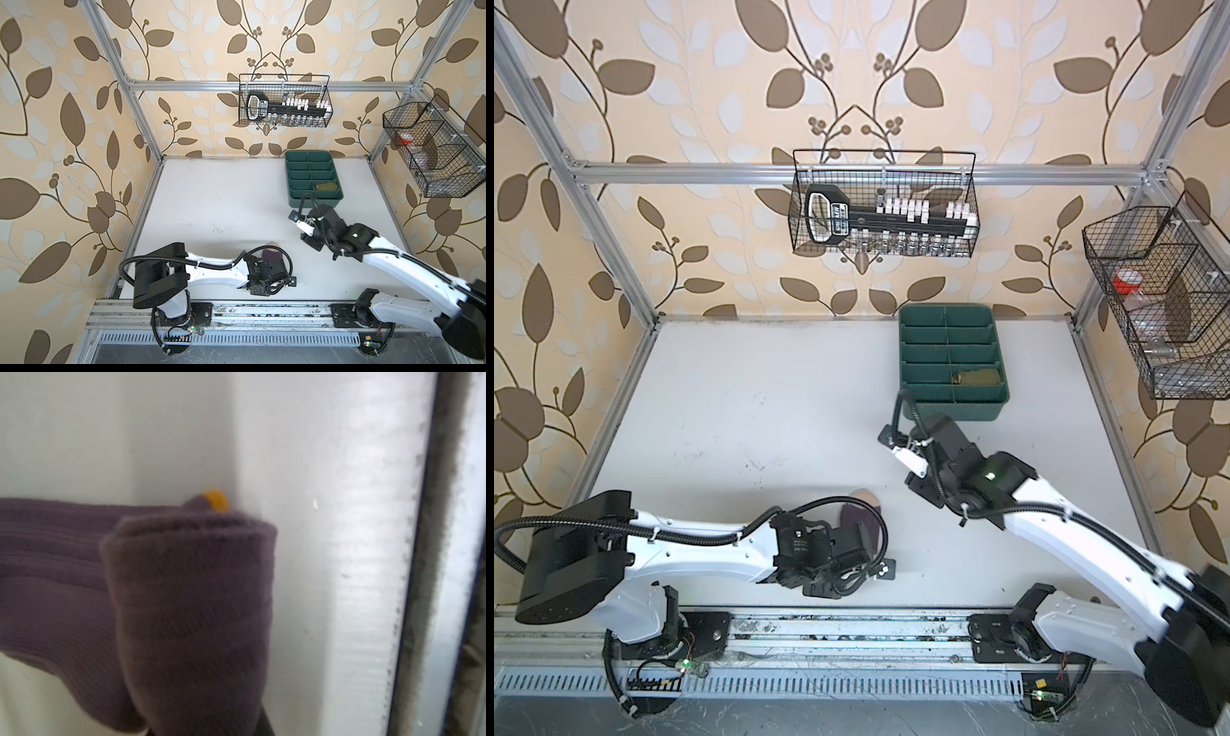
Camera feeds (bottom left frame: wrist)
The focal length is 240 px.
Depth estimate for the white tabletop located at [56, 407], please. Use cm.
8.2
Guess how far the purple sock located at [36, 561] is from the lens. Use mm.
92
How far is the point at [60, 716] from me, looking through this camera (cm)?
13.3
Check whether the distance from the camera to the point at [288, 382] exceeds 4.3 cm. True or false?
true
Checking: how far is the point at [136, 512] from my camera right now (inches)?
3.4
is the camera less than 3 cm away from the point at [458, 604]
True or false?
false
